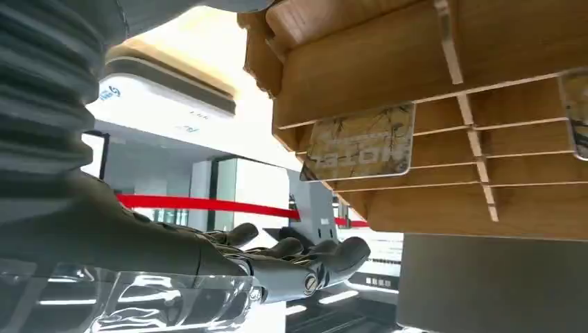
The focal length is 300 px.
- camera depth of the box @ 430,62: 135 mm
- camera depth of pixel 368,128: 146 mm
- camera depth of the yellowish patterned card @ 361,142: 143 mm
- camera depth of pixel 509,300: 265 mm
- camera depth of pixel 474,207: 225 mm
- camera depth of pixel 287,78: 188 mm
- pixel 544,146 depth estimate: 143 mm
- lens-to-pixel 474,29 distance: 129 mm
